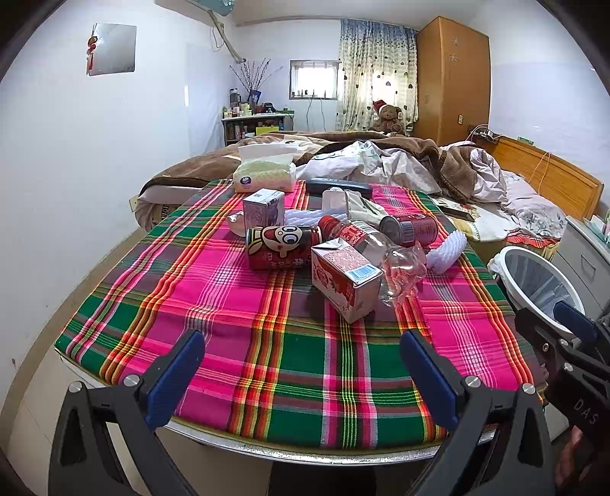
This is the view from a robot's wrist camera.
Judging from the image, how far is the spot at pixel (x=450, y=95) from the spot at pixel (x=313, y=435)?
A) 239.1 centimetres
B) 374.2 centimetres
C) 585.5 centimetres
A
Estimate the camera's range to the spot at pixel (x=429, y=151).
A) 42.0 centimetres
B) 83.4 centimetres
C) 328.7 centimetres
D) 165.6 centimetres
B
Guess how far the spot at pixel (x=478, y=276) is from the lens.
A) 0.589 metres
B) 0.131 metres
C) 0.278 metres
C
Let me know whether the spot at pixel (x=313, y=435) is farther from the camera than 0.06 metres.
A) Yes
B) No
A
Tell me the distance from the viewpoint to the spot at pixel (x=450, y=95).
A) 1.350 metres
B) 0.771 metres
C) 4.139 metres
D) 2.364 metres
A
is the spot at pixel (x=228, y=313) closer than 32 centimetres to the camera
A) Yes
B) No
A
